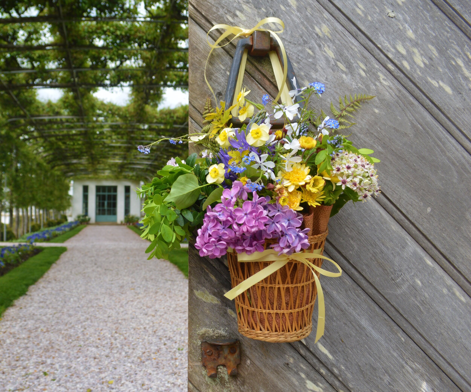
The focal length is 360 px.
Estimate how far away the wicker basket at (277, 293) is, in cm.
91.0
